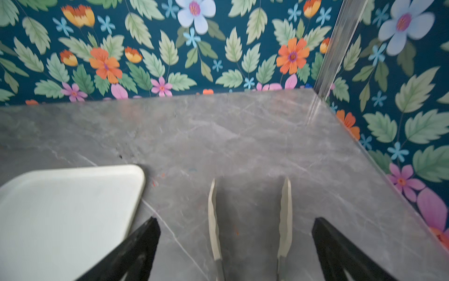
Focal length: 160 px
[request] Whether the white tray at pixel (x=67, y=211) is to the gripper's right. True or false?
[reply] false
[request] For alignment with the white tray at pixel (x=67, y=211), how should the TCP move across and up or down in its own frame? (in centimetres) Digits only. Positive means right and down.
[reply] (-23.6, 10.3)
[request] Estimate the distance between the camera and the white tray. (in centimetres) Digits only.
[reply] 22.4
